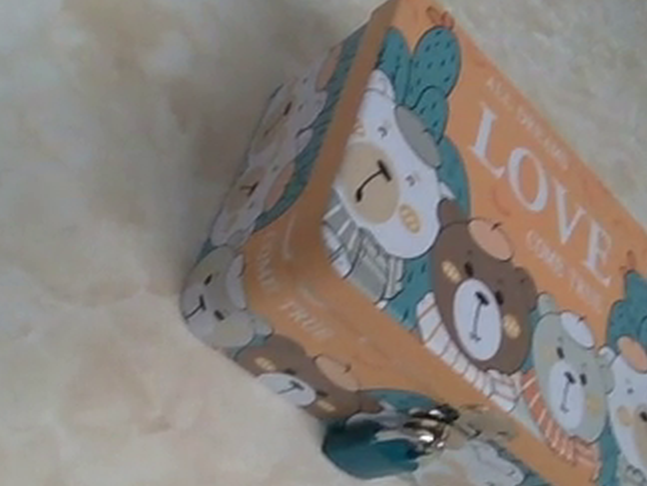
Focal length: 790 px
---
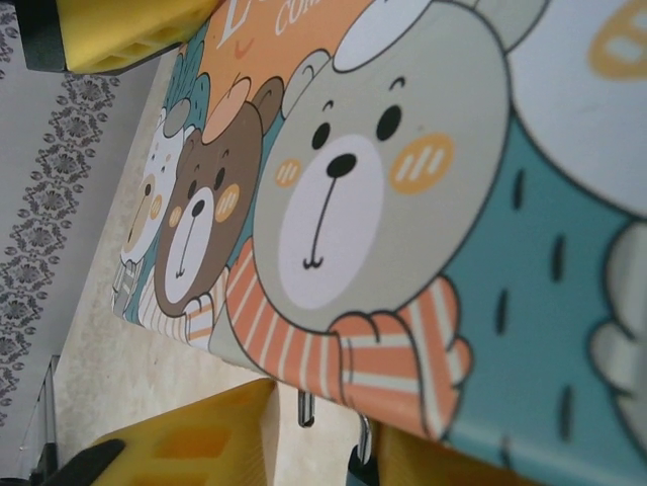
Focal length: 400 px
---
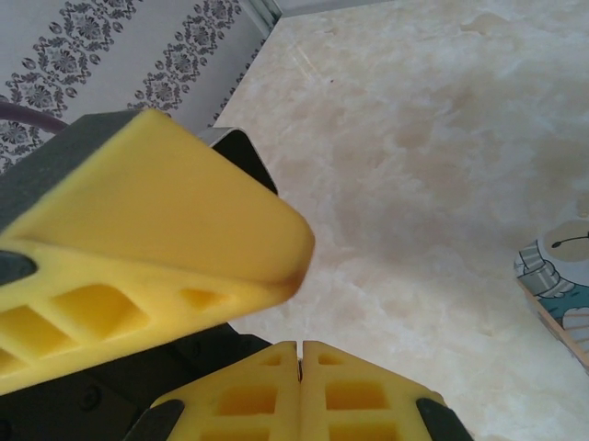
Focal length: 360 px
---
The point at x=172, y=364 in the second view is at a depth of 26.3 centimetres.
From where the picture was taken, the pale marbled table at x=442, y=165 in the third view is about 33.5 centimetres away.
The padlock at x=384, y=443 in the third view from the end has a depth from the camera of 26.6 centimetres.
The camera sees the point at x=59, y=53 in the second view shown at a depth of 13.0 centimetres.
